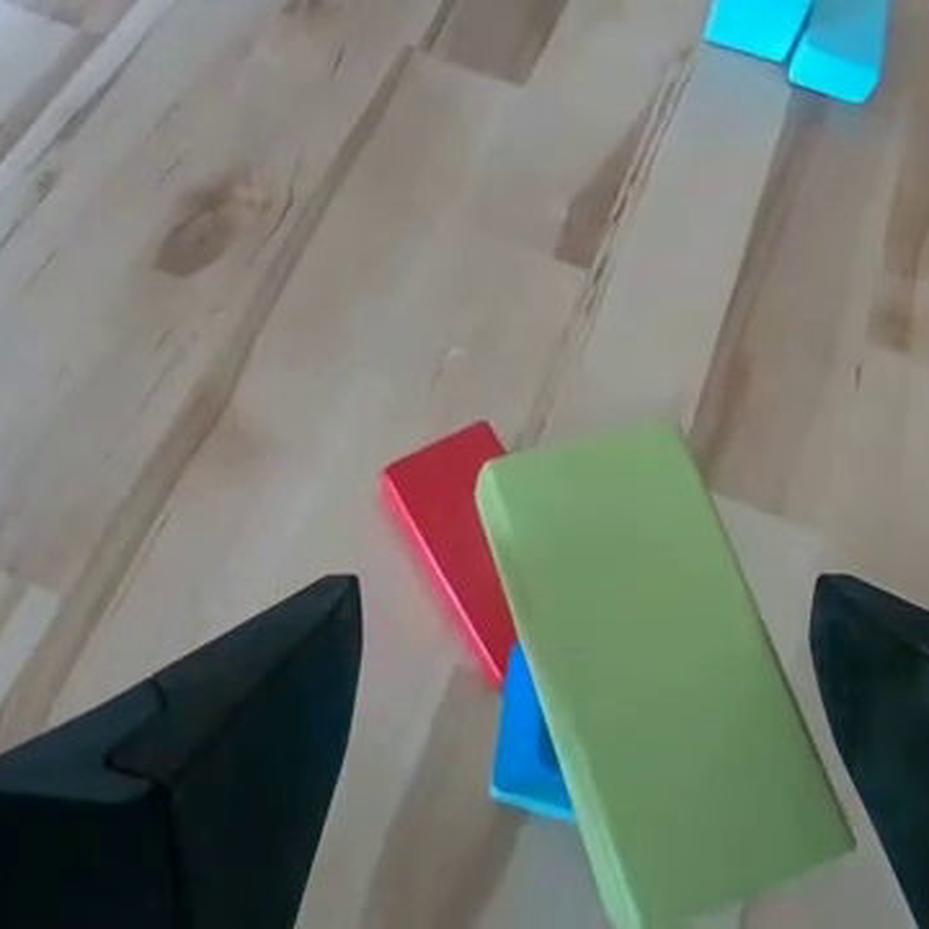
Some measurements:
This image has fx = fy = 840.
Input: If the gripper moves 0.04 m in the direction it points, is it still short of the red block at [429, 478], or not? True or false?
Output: true
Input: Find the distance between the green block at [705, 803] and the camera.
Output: 0.099 m
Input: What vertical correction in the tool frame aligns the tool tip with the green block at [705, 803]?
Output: 0.016 m down
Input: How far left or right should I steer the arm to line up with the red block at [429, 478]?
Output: 0.033 m left
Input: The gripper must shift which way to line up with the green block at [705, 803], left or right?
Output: right
